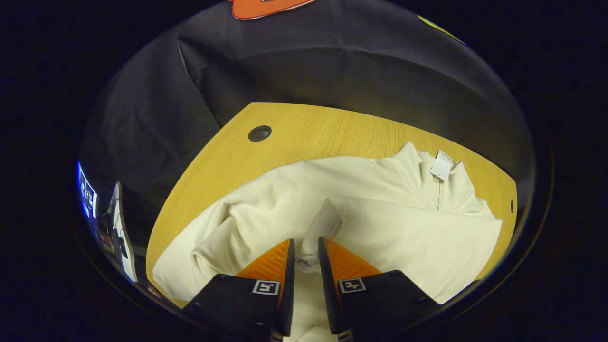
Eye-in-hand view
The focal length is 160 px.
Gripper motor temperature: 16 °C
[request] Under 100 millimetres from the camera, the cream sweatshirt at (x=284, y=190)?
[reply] no
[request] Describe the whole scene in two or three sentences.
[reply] A cream garment lies spread across a light wooden tabletop, with a pale tag visible near its upper right. Two black gripper fingers with orange inner parts and printed square markers reach in from the bottom. Dark fabric or a dark surface fills the area behind the table, and the wide-angle view is surrounded by black.
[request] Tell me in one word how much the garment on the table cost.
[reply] Unknown
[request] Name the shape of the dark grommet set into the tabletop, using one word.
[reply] Round
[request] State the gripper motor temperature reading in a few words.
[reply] It reads 16 °C.
